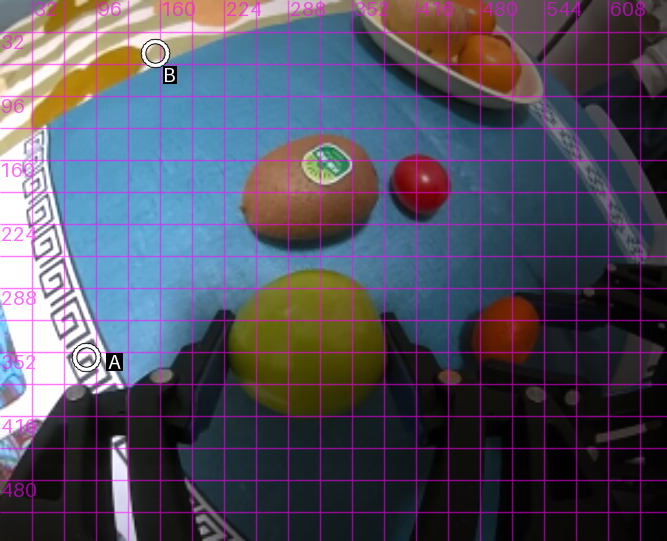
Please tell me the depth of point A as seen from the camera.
Roughly 10.9 centimeters
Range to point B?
Roughly 37.5 centimeters
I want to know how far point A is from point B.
Roughly 53.7 centimeters
